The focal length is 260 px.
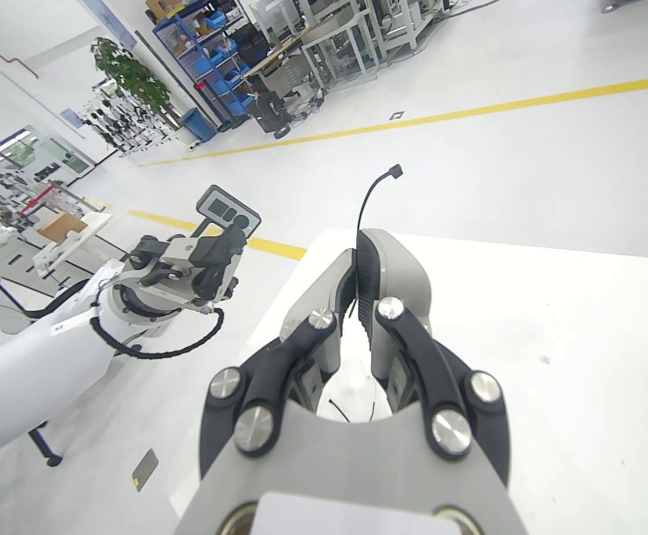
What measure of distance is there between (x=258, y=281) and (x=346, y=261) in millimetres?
1819

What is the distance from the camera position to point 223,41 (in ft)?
13.464

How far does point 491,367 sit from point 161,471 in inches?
66.34

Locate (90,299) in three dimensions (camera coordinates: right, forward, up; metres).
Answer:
(-0.262, 0.337, -0.033)

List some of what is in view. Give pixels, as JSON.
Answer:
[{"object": "tie", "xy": [396, 170]}]

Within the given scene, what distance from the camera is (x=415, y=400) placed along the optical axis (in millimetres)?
71

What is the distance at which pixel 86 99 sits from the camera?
5.356 meters

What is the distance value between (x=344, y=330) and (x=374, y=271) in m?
0.415

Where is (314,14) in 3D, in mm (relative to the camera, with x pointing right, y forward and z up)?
(-115, 3210, 3374)

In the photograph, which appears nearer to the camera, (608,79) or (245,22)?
(608,79)

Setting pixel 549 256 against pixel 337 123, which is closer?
pixel 549 256

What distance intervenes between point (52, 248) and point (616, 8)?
4.754 meters

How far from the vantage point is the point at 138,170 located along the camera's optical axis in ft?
19.876

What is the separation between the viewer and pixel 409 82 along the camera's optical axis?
2.487 metres

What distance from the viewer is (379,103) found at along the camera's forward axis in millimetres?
2555

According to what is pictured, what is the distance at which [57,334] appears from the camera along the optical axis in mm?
282

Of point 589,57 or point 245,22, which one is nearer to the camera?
point 589,57

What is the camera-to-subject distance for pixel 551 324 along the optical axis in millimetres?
326
